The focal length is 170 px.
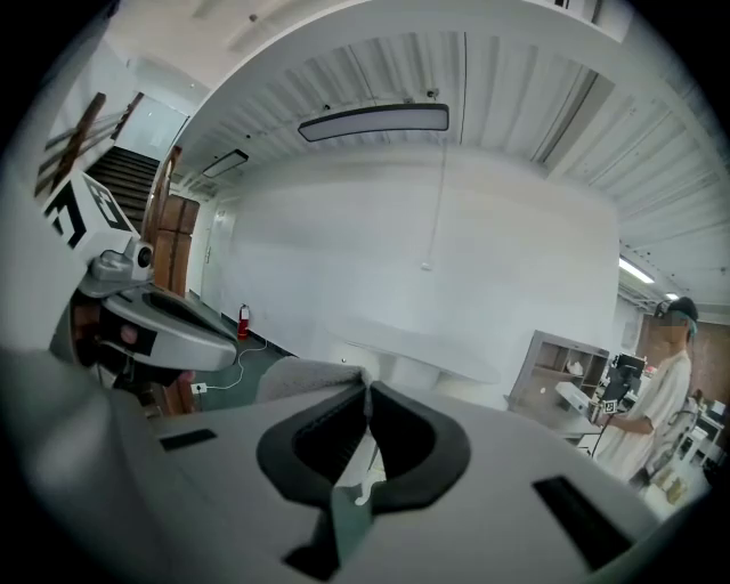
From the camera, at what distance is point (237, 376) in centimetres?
135.3

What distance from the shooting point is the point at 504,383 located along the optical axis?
1208mm

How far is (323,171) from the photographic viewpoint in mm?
1851

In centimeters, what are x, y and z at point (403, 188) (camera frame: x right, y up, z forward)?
(36.2, 105.7, 154.3)

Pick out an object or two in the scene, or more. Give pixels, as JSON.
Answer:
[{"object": "cloth", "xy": [301, 381]}]

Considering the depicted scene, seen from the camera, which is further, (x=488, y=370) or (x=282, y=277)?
(x=282, y=277)

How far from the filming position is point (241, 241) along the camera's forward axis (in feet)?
7.610

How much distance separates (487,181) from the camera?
1282 millimetres

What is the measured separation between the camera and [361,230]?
167.6 cm

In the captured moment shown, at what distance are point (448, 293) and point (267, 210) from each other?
2.558 m

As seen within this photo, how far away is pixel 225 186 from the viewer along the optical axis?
104.01 inches

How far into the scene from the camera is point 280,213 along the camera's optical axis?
6.725ft

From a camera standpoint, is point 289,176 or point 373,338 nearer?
point 373,338

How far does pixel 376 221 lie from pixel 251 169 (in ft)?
9.155

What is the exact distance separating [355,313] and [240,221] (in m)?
2.524

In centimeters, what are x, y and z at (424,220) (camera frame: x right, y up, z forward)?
(53.6, 68.5, 147.7)

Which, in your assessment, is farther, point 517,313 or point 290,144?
point 290,144

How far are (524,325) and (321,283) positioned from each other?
199.8 centimetres
